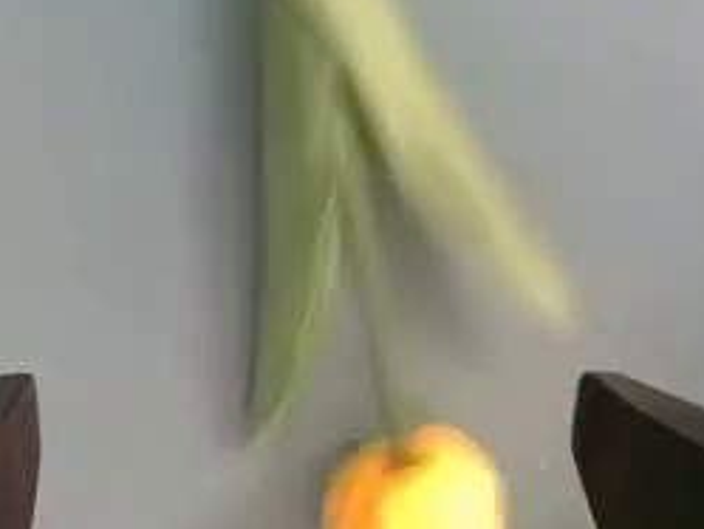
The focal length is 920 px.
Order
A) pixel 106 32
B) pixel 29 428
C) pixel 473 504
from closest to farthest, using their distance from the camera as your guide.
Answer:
pixel 29 428, pixel 106 32, pixel 473 504

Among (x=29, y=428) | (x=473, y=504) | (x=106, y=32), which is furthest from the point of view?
(x=473, y=504)

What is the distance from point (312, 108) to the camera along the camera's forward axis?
0.16m

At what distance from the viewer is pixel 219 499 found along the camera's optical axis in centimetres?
18.4

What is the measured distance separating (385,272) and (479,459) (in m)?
0.04

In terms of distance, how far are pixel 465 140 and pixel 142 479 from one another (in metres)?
0.09

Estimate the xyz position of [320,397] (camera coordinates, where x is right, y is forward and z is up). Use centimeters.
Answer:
(-0.7, 18.1, -2.6)

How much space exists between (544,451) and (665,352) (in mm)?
31

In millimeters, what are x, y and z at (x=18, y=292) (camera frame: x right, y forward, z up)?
(-61, 162, -5)

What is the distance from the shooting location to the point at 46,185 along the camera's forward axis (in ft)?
0.52

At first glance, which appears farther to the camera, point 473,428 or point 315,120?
point 473,428

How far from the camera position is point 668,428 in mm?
93

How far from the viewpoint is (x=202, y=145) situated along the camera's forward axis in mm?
161

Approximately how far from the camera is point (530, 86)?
0.17 m

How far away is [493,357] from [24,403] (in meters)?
0.11

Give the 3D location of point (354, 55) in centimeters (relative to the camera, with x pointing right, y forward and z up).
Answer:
(0.0, 15.8, 3.6)

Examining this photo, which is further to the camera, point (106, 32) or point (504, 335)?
point (504, 335)

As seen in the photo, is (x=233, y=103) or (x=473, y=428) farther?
(x=473, y=428)

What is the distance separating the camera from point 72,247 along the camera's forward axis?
6.37 inches

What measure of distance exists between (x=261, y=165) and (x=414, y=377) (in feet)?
0.17

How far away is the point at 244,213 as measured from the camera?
0.17 m

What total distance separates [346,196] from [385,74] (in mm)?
22

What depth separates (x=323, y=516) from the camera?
0.19 meters
